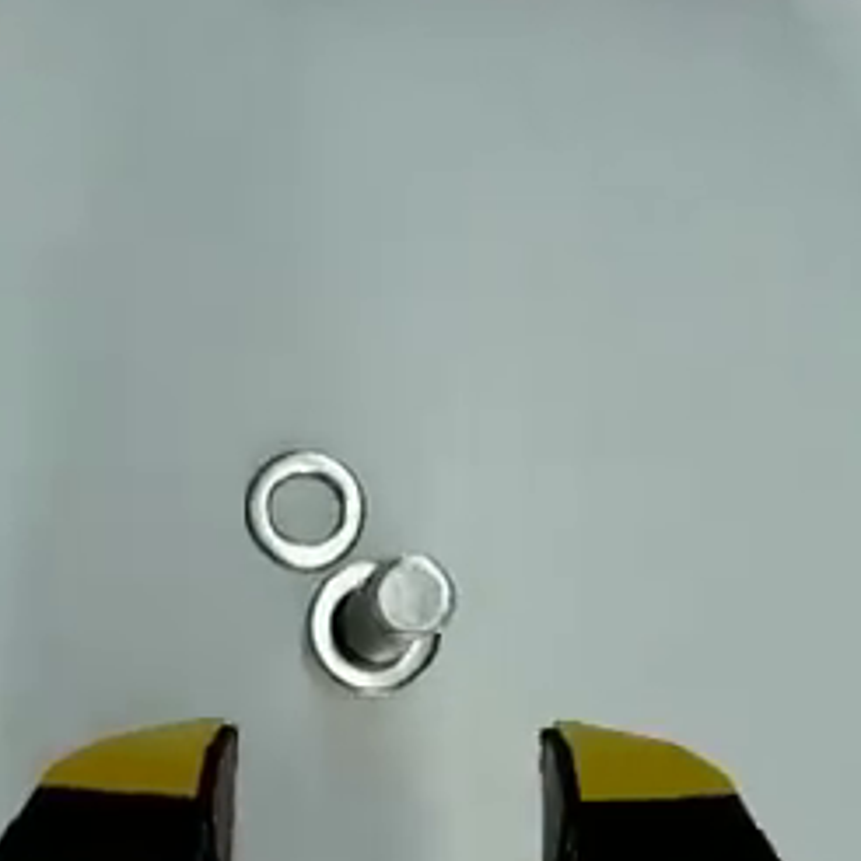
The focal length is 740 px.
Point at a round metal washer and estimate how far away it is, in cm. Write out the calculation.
Pixel: (306, 463)
Edge pixels: (246, 511), (362, 511)
Span in pixels = 362 - 246 = 116 px
Real span ≈ 3.5 cm
Distance = focal length · real span / span in pixels = 740 · 3.5 / 116 = 22.3 cm
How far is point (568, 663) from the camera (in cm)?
21.5
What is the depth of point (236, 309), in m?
0.251
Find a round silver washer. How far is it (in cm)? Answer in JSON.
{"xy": [376, 680], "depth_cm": 19.6}
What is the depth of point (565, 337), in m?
0.263
